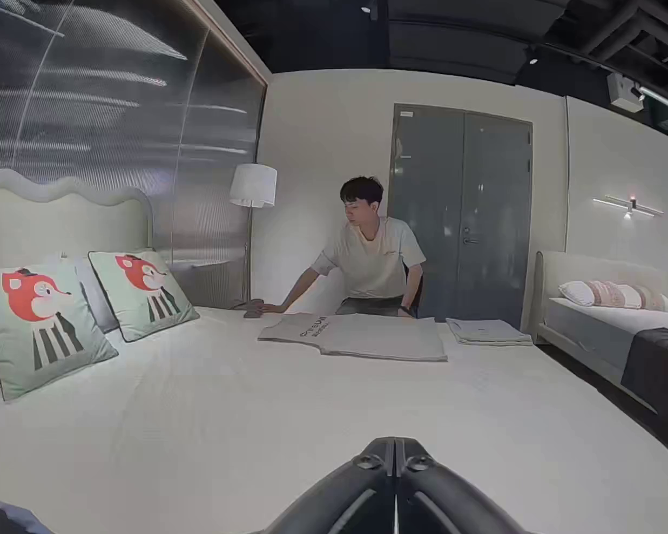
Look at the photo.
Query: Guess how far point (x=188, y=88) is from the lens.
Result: 1.90 metres
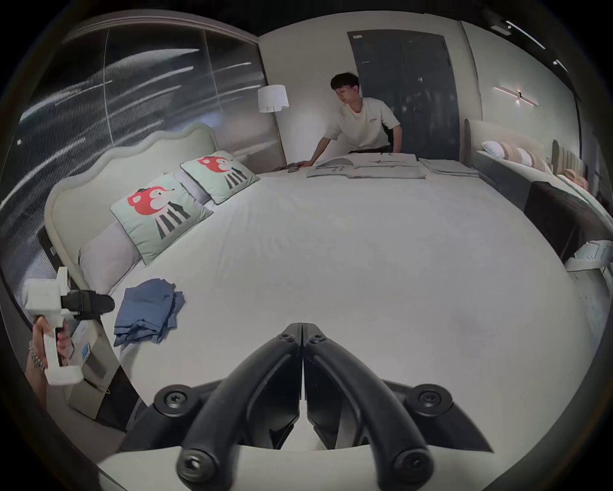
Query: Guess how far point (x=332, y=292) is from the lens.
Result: 0.31 metres
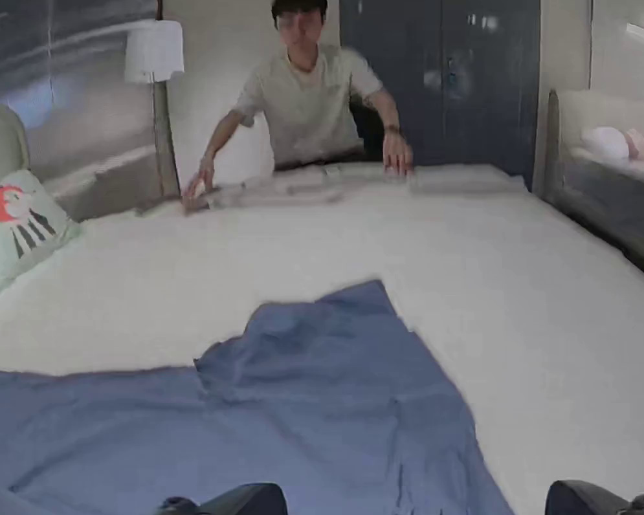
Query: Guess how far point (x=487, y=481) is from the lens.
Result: 0.18 metres
